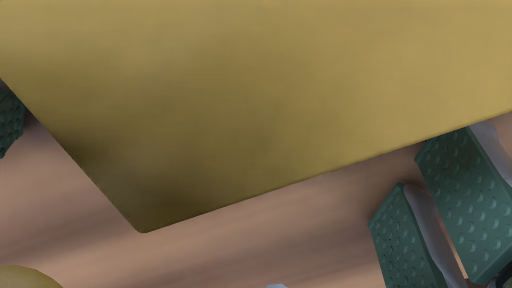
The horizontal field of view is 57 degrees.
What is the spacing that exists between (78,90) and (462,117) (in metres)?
0.060

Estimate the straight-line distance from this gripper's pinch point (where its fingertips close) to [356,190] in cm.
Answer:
4.9

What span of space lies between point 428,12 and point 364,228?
11.0 cm

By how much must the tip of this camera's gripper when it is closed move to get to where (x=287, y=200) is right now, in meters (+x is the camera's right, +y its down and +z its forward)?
(0.017, 0.026, 0.020)

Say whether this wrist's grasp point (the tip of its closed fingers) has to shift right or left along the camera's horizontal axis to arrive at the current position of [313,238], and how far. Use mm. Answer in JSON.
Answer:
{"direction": "right", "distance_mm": 27}

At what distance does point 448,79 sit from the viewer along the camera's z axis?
71 mm

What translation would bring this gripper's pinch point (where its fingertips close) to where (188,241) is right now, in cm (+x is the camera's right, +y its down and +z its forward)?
(-1.7, 4.2, 3.2)

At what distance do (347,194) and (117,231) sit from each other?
80 millimetres

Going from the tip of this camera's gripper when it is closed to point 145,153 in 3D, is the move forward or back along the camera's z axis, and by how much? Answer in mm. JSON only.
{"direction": "back", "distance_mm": 56}

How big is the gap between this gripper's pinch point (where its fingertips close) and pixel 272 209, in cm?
3.9

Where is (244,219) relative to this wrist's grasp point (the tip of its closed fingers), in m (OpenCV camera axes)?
(0.003, 0.033, 0.025)

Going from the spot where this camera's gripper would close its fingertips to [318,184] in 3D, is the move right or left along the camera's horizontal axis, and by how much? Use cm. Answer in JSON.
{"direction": "right", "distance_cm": 2.7}

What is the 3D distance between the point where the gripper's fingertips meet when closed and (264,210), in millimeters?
39

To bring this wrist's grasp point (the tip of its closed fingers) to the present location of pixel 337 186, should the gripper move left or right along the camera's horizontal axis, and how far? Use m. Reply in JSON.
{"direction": "right", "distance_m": 0.033}

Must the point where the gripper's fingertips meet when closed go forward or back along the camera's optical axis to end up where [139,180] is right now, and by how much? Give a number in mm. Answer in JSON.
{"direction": "back", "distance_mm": 52}

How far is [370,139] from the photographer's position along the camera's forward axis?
7.8 centimetres

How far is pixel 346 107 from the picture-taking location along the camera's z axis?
0.074 meters

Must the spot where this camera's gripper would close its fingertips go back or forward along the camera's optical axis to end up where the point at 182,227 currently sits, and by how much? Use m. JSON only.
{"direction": "forward", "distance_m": 0.028}

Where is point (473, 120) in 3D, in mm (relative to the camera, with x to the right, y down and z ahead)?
(35, -4, 76)

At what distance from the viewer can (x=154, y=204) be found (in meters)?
0.087
